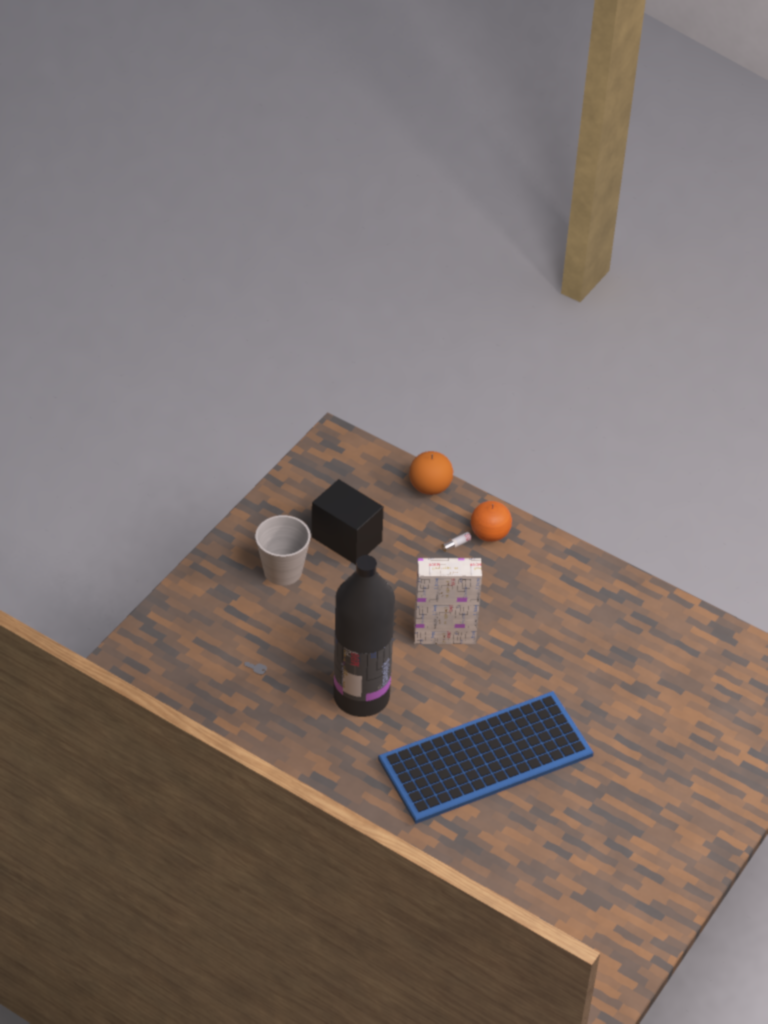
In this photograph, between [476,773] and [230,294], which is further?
[230,294]

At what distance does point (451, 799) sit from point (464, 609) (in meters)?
0.318

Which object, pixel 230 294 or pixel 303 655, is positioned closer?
pixel 303 655

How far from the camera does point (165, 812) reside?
318.1cm

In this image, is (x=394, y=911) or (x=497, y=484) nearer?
(x=394, y=911)

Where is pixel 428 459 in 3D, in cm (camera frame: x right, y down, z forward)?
(7.4, -8.7, 389.1)

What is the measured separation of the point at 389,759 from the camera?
11.612 ft

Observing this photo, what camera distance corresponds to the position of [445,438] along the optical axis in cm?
490.1

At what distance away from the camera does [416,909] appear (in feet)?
9.685

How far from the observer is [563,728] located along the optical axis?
3.588m

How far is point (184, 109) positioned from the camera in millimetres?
5612

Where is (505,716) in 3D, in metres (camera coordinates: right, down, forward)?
(0.186, 0.314, 3.601)

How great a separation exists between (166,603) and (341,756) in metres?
0.410

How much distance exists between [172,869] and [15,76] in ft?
9.582

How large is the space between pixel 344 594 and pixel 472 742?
12.73 inches

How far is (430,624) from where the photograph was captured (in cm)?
367.8

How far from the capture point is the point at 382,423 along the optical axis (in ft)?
16.159
